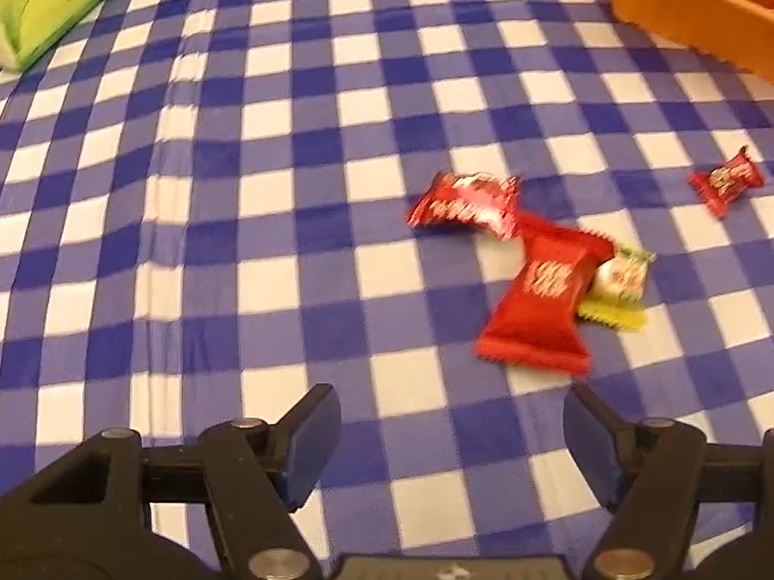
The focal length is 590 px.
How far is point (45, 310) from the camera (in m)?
0.245
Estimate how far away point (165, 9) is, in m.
0.380
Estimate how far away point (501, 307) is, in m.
0.251
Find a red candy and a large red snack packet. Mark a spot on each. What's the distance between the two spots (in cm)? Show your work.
Red candy: pixel (482, 200), depth: about 27.8 cm
Large red snack packet: pixel (531, 328), depth: about 24.1 cm
Gap across the image: about 5.9 cm
Depth gap = 27.8 - 24.1 = 3.7 cm
Straight-line distance = sqrt(gap across the image^2 + depth gap^2) = sqrt(5.9^2 + 3.7^2) = 7.0 cm
